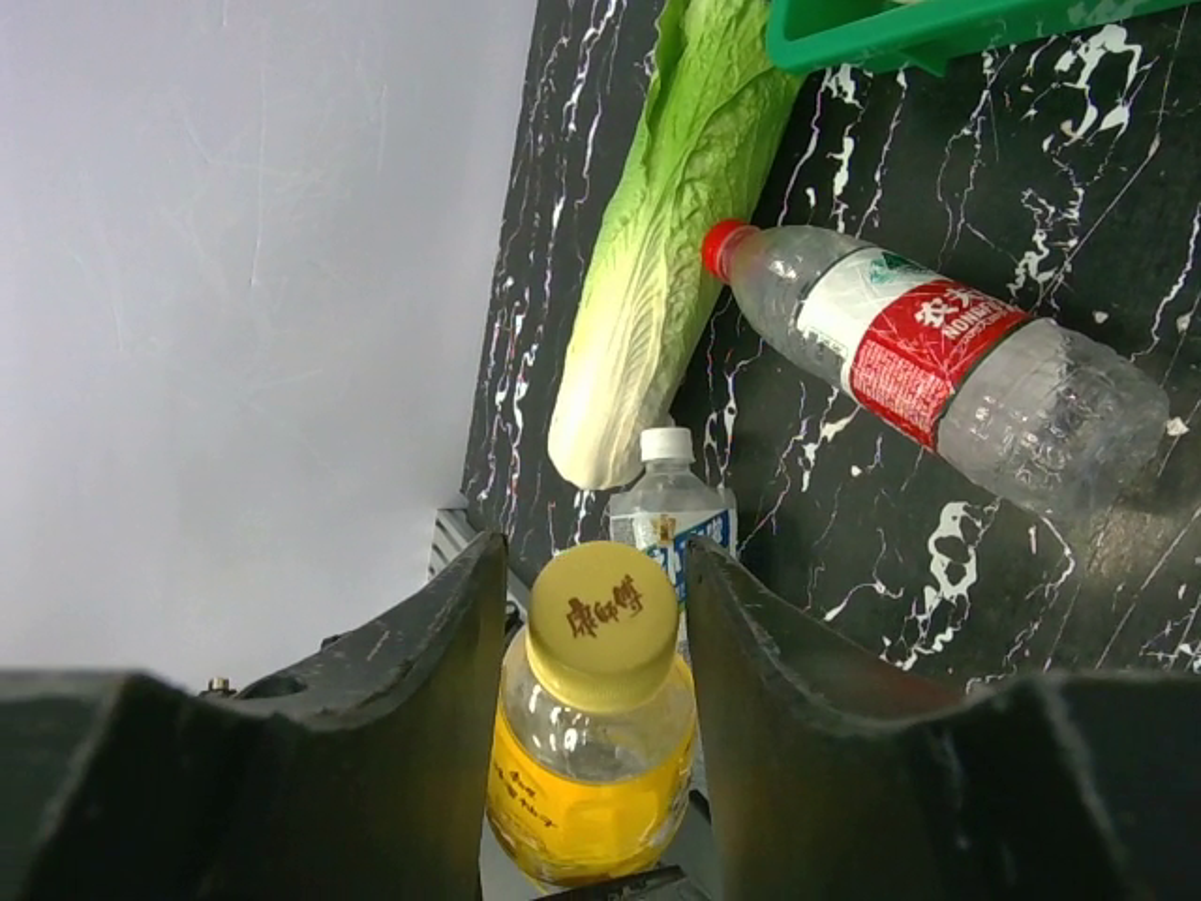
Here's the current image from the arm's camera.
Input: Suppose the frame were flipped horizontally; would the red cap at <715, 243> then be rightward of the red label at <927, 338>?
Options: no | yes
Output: yes
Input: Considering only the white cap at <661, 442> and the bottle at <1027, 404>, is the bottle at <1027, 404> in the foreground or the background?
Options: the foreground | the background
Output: the foreground
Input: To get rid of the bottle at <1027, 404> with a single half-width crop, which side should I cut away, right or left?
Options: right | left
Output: right
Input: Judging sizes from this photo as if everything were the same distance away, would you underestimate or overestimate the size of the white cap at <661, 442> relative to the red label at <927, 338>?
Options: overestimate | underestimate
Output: underestimate
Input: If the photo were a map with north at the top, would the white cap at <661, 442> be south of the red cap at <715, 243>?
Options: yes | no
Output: yes
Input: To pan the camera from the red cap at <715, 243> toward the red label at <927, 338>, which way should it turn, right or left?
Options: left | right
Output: right
